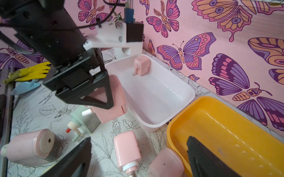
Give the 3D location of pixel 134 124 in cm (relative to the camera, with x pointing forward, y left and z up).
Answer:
(34.9, 1.8, -12.3)

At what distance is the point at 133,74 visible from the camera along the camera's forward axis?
534mm

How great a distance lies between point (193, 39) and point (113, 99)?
1.624 feet

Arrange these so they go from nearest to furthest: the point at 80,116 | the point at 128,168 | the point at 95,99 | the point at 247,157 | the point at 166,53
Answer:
the point at 95,99 → the point at 128,168 → the point at 80,116 → the point at 247,157 → the point at 166,53

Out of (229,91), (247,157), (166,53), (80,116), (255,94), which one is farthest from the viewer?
(166,53)

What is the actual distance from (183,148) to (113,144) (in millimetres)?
212

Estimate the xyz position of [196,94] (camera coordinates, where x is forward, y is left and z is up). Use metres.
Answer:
(0.464, -0.263, -0.032)

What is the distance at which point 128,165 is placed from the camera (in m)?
0.212

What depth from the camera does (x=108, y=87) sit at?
0.500 feet

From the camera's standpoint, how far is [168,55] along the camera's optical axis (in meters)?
0.636

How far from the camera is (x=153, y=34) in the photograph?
0.664 metres

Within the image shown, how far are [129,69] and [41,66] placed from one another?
42.1 cm

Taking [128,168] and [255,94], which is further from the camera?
[255,94]

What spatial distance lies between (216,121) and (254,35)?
0.981 ft

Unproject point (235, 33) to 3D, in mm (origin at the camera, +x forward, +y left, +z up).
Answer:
(369, -355, 187)

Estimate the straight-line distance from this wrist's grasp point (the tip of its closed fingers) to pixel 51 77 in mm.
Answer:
120

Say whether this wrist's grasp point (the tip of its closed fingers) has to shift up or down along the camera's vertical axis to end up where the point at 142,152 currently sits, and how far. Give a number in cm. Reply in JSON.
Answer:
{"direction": "down", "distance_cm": 12.9}

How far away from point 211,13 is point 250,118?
416 mm

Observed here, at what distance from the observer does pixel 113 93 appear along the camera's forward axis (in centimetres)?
18.7

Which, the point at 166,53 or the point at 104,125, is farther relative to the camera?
the point at 166,53

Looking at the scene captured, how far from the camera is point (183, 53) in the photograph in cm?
55.1

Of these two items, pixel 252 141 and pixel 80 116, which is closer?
pixel 80 116

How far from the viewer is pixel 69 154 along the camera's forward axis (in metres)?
0.073

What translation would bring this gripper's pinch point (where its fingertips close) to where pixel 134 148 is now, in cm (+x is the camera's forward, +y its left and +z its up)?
(13.4, 1.2, -8.3)

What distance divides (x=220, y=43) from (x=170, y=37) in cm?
24.9

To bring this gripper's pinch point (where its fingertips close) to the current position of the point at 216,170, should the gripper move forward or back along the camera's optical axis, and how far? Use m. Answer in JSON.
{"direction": "back", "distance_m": 0.033}

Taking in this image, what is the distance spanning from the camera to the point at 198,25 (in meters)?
0.451
